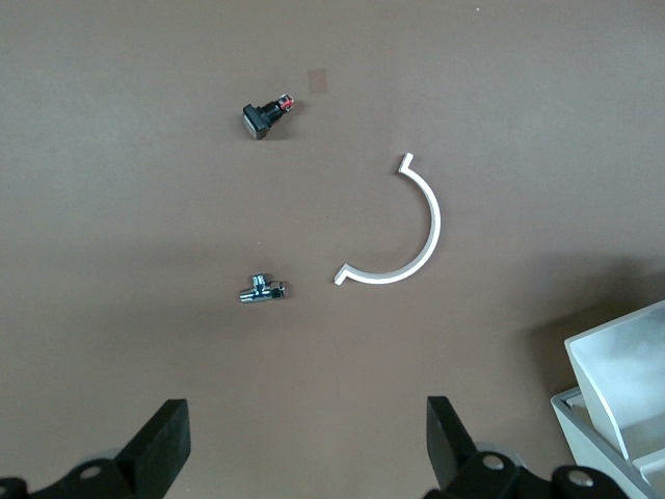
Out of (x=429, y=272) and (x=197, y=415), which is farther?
(x=197, y=415)

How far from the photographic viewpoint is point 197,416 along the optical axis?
0.602m

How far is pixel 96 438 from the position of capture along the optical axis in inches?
24.04

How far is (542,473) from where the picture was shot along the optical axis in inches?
24.02

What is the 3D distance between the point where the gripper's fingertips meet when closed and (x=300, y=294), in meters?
0.403

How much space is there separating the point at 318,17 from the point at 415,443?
0.608 meters

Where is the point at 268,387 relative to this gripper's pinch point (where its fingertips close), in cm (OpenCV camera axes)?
(-8.9, 13.4, 42.7)

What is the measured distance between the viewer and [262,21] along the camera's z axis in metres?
0.503

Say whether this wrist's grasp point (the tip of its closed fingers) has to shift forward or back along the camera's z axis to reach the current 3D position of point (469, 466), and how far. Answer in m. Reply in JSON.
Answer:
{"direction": "back", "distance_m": 0.060}

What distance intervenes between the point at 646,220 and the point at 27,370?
0.906 m

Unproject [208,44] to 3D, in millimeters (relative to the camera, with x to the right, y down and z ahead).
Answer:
(-162, -267, 508)

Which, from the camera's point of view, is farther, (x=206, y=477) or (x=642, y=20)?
(x=206, y=477)

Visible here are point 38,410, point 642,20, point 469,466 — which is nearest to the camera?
point 469,466

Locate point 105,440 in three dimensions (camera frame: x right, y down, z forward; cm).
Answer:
(-35.3, 28.5, 61.1)

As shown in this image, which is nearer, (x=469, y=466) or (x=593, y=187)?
(x=469, y=466)

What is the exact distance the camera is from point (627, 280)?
0.554 m

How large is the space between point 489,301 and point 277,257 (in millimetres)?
302

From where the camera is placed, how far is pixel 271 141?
529 millimetres

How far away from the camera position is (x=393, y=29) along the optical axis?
0.503 metres

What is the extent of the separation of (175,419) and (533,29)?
58.3 cm

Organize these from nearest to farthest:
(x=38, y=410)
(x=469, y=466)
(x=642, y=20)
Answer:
(x=469, y=466) → (x=642, y=20) → (x=38, y=410)

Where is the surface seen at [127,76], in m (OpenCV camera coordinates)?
(-0.270, -0.230, 0.517)

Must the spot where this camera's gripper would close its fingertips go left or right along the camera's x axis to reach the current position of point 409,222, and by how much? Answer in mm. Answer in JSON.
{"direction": "right", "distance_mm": 110}

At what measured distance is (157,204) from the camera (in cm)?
54.6

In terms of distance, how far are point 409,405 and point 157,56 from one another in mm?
591

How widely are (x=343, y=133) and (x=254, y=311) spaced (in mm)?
273

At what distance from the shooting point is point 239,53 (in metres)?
0.510
